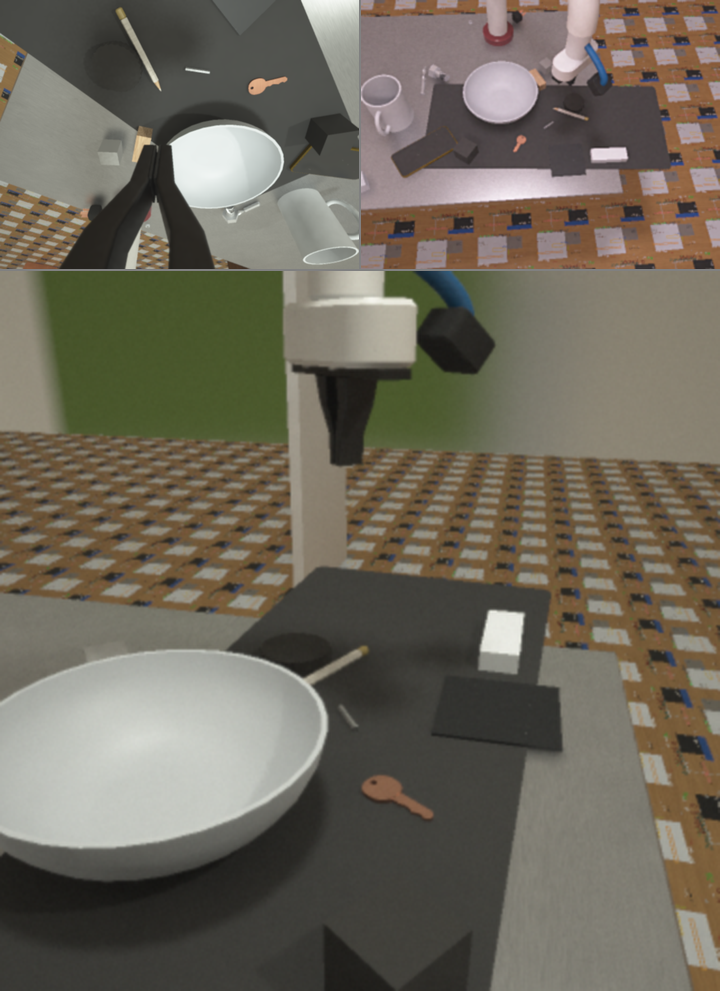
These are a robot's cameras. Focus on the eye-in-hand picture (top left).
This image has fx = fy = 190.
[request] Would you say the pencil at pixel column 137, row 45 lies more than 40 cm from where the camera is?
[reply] No.
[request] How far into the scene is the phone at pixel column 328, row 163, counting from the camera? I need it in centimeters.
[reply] Close to 32.9 cm.
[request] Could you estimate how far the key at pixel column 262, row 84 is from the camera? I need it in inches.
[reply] 9.3 in.
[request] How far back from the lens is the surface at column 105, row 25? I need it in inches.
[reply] 7.7 in or so.
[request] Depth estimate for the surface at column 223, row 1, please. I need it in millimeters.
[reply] Depth: 182 mm.
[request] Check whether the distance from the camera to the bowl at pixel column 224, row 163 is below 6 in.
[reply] No.
